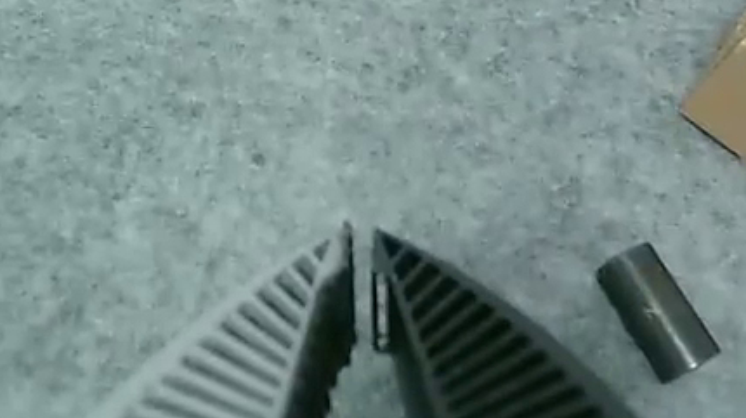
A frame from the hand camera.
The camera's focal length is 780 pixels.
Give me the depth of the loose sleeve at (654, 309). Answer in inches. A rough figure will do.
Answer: It's 8in away.
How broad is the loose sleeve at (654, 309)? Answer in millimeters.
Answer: The loose sleeve at (654, 309): about 16mm.
